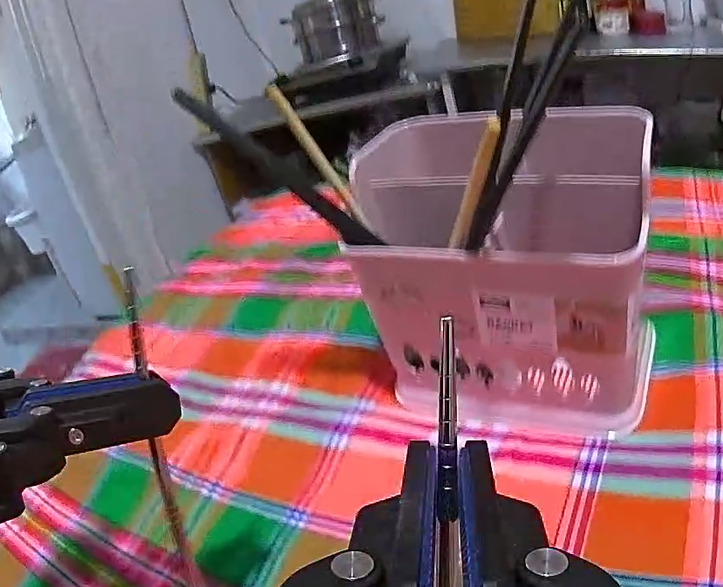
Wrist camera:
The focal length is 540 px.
The spot at (399, 233) or the spot at (123, 328): which one is nearer the camera?
the spot at (399, 233)
Between the spot at (239, 411) and the spot at (545, 419), what's closest to the camera?
the spot at (545, 419)
The spot at (17, 526) vs the spot at (94, 570): is the first one farther from the camera? (Y/N)
Y
distance from camera to the spot at (214, 543)? Measure in mm.
~266 mm
what is distance between the spot at (123, 328) and the spot at (399, 233)
Measure in mm.
~359 mm
How long would a straight line from the spot at (94, 570) to the spot at (239, 411) be? Measure in mm.
~148 mm
What is the distance between the spot at (214, 543) and the spot at (545, 419), measured point to point? Measure in mm.
~194 mm
